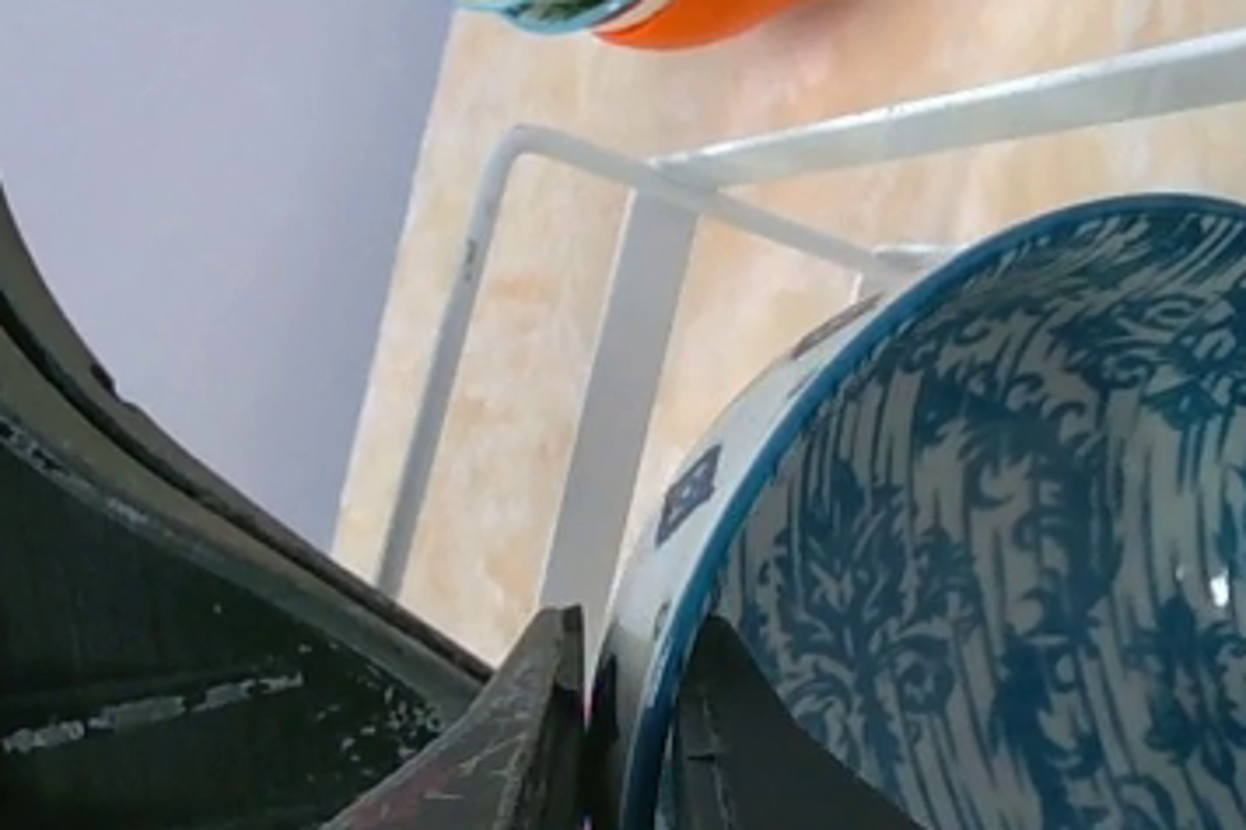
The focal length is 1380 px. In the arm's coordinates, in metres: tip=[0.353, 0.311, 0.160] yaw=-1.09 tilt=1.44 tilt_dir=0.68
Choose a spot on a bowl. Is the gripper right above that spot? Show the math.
Bowl: pixel (1097, 565)
Where the gripper would land: (966, 724)
Offset right in the image: about 0.012 m
Offset up in the image: about 0.021 m
Image right, in the arm's axes = (cos(yaw), sin(yaw)) = (cos(-1.09), sin(-1.09)) = (0.462, -0.887)
Image up, in the arm's axes = (-sin(yaw), cos(yaw)) = (0.887, 0.462)
Move = offset right * image right + offset up * image up = 0.012 * (0.462, -0.887) + 0.021 * (0.887, 0.462) = (0.024, -0.001) m
New position = tip + move = (0.353, 0.311) + (0.024, -0.001) = (0.377, 0.310) m
Distance to move = sqrt(0.024^2 + (-0.001)^2) = 0.024 m
Lined up (within 0.02 m)? 0.024 >= 0.02, so no
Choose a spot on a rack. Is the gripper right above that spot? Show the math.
Rack: pixel (1237, 57)
Where the gripper would land: (966, 724)
Offset right in the image: about 0.061 m
Offset up in the image: about 0.055 m
Image right, in the arm's axes = (cos(yaw), sin(yaw)) = (cos(-1.09), sin(-1.09)) = (0.462, -0.887)
Image up, in the arm's axes = (-sin(yaw), cos(yaw)) = (0.887, 0.462)
Move = offset right * image right + offset up * image up = 0.061 * (0.462, -0.887) + 0.055 * (0.887, 0.462) = (0.077, -0.029) m
New position = tip + move = (0.353, 0.311) + (0.077, -0.029) = (0.430, 0.282) m
Distance to move = sqrt(0.077^2 + (-0.029)^2) = 0.082 m
Lined up (within 0.02 m)? 0.082 >= 0.02, so no
